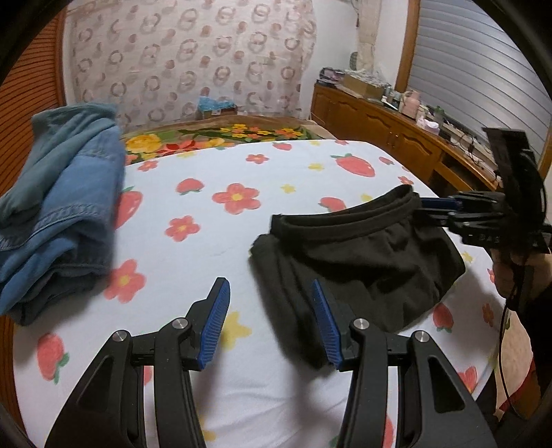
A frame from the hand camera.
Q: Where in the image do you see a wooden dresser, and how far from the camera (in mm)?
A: (386, 128), 1116 mm
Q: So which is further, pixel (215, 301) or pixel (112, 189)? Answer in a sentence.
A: The farther one is pixel (112, 189).
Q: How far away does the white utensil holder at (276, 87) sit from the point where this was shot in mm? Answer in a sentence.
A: I can't see the white utensil holder here.
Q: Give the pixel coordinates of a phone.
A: I don't see any phone in this image.
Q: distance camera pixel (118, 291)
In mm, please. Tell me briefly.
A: Roughly 131 mm from the viewpoint.
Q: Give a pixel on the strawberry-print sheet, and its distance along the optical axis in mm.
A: (221, 248), 174 mm
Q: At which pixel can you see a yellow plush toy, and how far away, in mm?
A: I'd need a view that shows the yellow plush toy, and this one doesn't.
